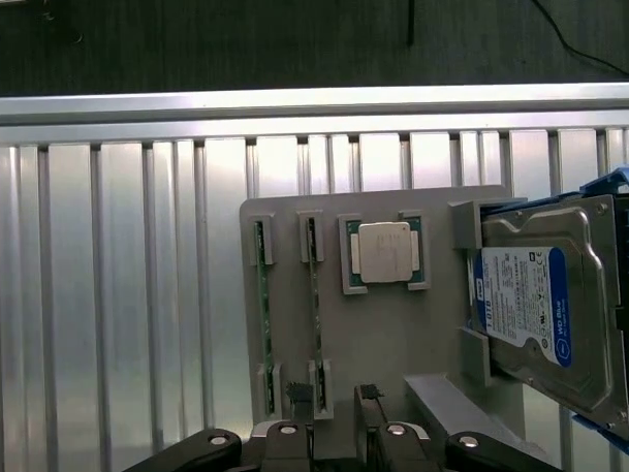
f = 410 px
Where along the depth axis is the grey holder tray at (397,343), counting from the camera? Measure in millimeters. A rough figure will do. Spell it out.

three hundred five millimetres

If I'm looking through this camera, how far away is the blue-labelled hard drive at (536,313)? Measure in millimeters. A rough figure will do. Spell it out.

two hundred seventeen millimetres

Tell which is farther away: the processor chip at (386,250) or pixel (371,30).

pixel (371,30)

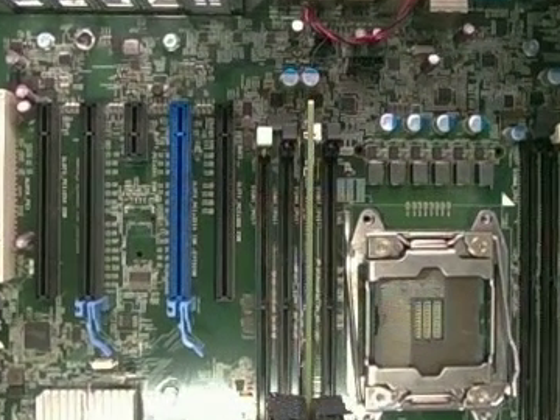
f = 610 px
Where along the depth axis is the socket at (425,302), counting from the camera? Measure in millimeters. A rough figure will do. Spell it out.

two hundred ninety-one millimetres

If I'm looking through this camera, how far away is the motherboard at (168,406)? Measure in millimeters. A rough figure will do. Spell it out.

two hundred ninety-one millimetres

